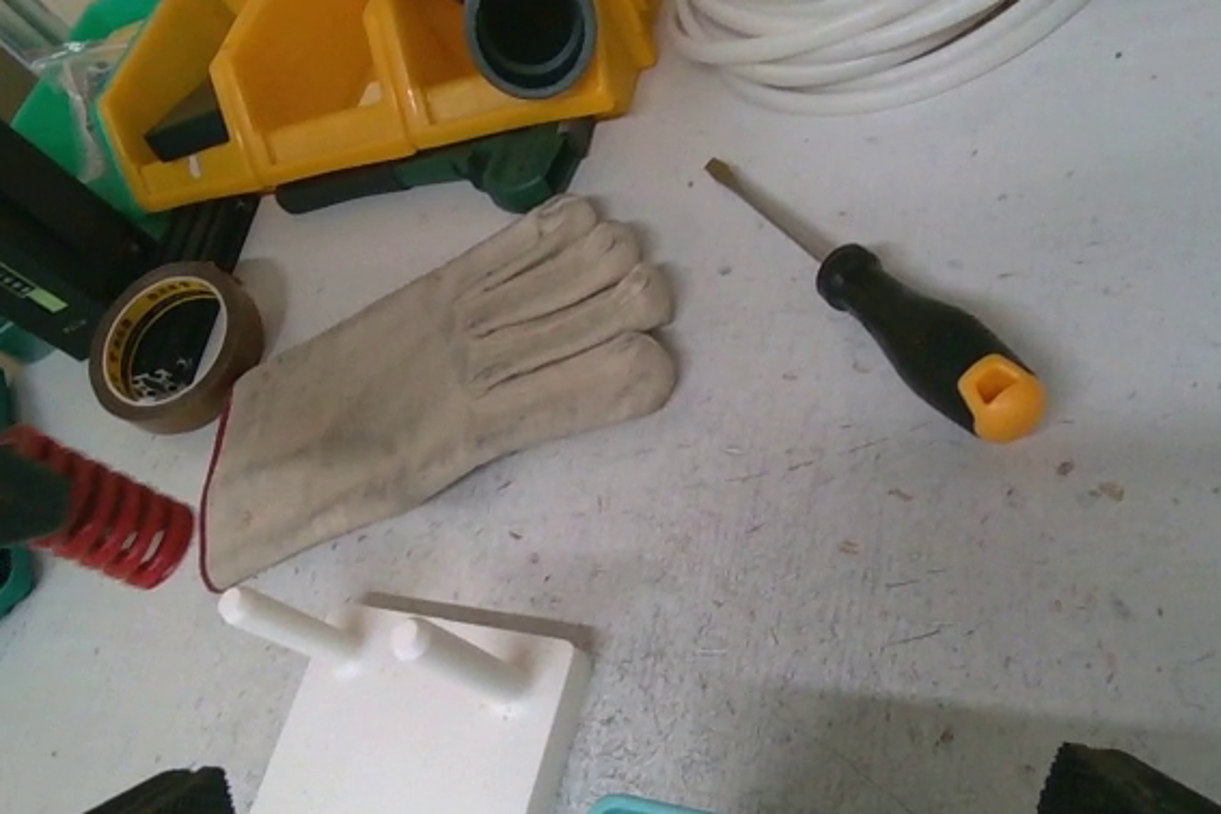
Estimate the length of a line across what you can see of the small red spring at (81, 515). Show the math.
True span ≈ 2.5 cm
Edges: (61, 556), (105, 468)
Span in the image = √((105 - 61)² + (556 - 468)²) = 98 px
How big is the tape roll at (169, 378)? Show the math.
True span ≈ 9.7 cm
Edges: (122, 418), (228, 274)
Span in the image = √((228 - 122)² + (418 - 274)²) = 179 px
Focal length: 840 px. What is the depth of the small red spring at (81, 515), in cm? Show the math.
Depth = focal length × true span / span in the image = 840 × 2.5 / 98 = 21.4 cm
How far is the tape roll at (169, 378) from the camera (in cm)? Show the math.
Depth = focal length × true span / span in the image = 840 × 9.7 / 179 = 45.5 cm
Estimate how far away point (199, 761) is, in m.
0.355
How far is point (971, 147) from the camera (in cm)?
32.1
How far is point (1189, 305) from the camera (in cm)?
25.9
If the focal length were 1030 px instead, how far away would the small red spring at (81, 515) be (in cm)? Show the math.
Depth = focal length × true span / span in the image = 1030 × 2.5 / 98 = 26.3 cm
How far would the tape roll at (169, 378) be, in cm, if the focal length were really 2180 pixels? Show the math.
Depth = focal length × true span / span in the image = 2180 × 9.7 / 179 = 118.1 cm
